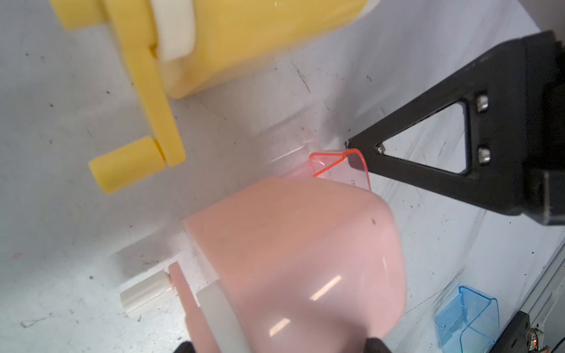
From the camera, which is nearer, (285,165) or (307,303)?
(307,303)

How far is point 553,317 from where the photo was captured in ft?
1.533

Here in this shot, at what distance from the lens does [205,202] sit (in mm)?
135

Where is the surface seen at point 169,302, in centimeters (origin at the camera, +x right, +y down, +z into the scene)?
(-5.7, 6.0, 13.1)

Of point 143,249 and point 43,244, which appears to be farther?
point 143,249

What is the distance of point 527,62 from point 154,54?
13.6 cm

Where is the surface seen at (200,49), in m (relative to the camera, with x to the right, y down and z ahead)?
(-0.020, -0.028, 0.066)

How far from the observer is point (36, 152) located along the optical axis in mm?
97

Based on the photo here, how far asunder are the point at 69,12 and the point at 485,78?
145mm

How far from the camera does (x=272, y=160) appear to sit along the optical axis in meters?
0.153

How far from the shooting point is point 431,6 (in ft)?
0.681

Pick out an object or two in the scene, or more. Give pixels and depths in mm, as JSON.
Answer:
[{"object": "pink pencil sharpener", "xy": [292, 272], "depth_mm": 75}]

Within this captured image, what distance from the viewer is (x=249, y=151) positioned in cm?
14.4

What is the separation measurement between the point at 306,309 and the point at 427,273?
23.0 cm

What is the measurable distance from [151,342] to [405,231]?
0.199m

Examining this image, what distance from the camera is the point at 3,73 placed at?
3.54 inches

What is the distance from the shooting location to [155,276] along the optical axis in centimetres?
12.5

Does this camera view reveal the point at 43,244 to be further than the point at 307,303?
Yes
